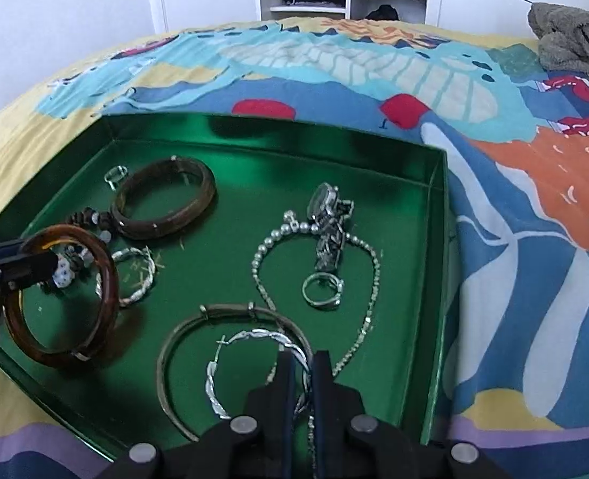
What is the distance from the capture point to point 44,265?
13.9 centimetres

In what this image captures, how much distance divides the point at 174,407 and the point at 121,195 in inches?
5.97

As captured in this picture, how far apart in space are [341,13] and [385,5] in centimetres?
25.5

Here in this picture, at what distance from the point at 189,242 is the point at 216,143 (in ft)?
0.330

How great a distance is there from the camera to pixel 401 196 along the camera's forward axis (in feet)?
0.678

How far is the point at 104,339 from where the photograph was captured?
0.447 ft

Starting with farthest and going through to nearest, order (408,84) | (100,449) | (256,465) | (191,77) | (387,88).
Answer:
(191,77) → (408,84) → (387,88) → (100,449) → (256,465)

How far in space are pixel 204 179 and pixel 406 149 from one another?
13.4 centimetres

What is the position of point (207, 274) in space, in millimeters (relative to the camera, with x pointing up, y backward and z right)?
(-18, -169, -46)

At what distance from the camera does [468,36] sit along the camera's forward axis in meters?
0.719

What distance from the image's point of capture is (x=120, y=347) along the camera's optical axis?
141mm

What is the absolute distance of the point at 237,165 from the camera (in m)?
0.233

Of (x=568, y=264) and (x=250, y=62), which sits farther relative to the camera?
(x=250, y=62)

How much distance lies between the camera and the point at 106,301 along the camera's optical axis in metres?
0.138

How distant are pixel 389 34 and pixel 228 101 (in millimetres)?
510

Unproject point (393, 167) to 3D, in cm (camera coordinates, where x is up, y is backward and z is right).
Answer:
(5.0, -21.5, 6.8)

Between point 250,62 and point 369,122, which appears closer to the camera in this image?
point 369,122

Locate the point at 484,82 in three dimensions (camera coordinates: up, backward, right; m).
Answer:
(0.245, -0.392, 0.281)

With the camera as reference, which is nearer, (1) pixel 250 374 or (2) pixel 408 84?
(1) pixel 250 374

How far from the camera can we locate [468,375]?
11.7 centimetres

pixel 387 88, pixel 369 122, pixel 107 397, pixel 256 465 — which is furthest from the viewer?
pixel 387 88

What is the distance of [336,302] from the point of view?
153 mm
